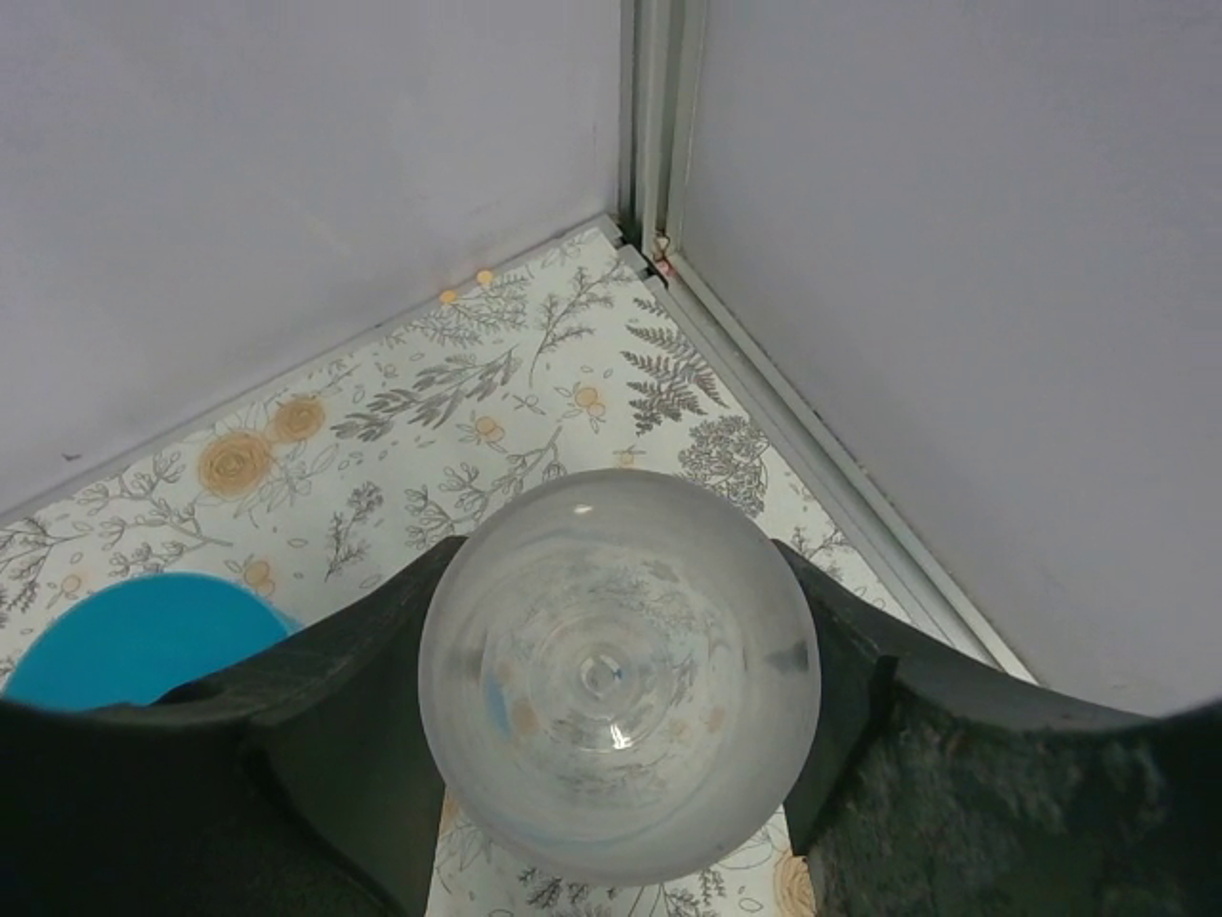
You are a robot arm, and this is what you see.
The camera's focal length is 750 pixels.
- Check whether the width of the bowl at column 621, row 654 is under 30mm. Answer in JSON.
- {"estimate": false}
